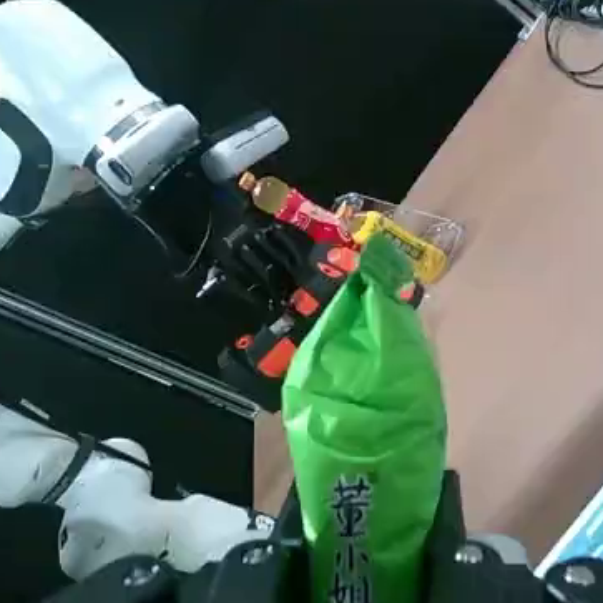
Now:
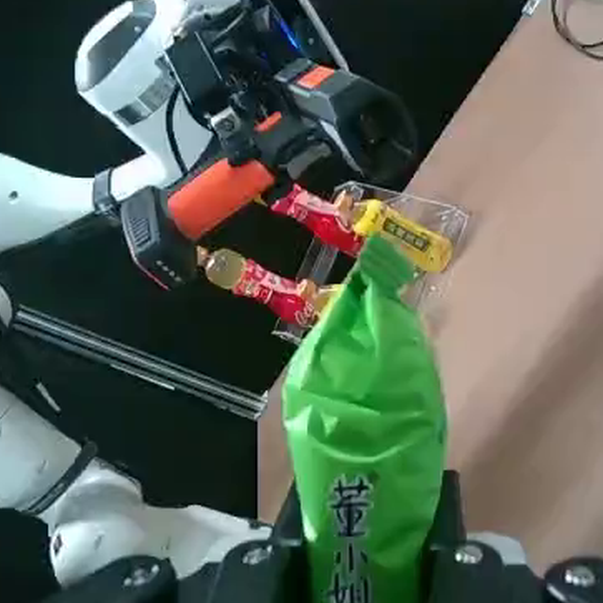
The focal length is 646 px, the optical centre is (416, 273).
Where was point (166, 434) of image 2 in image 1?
[166, 429]
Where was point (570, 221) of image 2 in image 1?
[555, 237]
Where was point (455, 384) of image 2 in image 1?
[445, 386]
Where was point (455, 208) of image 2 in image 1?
[450, 221]
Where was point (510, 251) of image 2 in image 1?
[499, 263]
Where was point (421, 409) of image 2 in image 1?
moved
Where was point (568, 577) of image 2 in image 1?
on the gripper
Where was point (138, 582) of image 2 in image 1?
on the gripper
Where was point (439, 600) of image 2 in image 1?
on the gripper
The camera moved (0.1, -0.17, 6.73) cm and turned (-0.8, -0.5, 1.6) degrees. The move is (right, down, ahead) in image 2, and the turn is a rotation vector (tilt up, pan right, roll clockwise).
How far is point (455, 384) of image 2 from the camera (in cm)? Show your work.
Same point in image 1: (445, 386)
Lens distortion: small
With the camera's turn undone = (445, 386) rotated by (0.8, 0.5, -1.6) degrees = (454, 376)
Disparity in y = 376 − 384 = -8 px, too small to triangulate
Depth by eye ≈ 94.0 cm
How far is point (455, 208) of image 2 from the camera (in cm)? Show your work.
Same point in image 1: (450, 221)
Lens distortion: small
With the camera's turn undone = (450, 221) rotated by (0.8, 0.5, -1.6) degrees = (454, 211)
Disparity in y = 211 − 208 = 3 px, too small to triangulate
Depth by eye ≈ 115.3 cm
